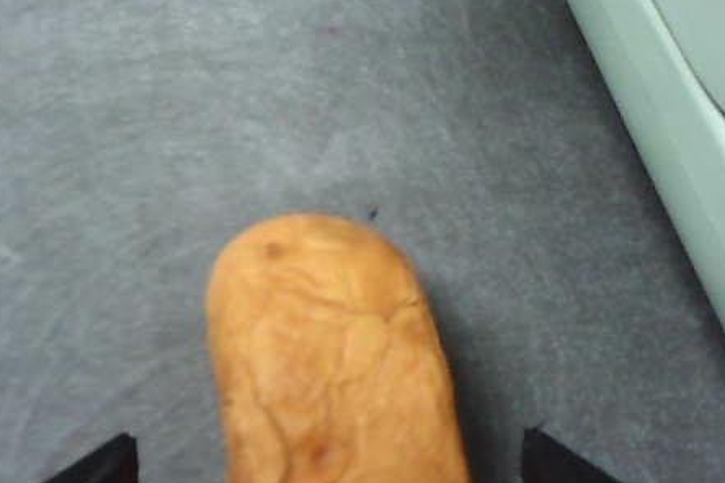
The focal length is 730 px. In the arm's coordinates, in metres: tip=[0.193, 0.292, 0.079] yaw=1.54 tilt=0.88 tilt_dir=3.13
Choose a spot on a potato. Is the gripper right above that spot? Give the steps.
Potato: pixel (345, 482)
Going straight down, the gripper lands at: (334, 471)
Offset right in the picture ≈ 0.001 m
Offset up in the picture ≈ -0.002 m
Picture right, in the arm's axes = (cos(yaw), sin(yaw)) = (cos(1.54), sin(1.54)) = (0.031, 1.000)
Picture up, in the arm's axes = (-sin(yaw), cos(yaw)) = (-1.000, 0.031)
Move = offset right × picture right + offset up × picture up = 0.001 × (0.031, 1.000) + (-0.002) × (-1.000, 0.031) = (0.002, 0.001) m
Target = tip + move = (0.193, 0.292) + (0.002, 0.001) = (0.195, 0.293) m
Distance to move = √(0.002² + 0.001²) = 0.002 m
Lined up (within 0.02 m)? 0.002 < 0.02, so yes
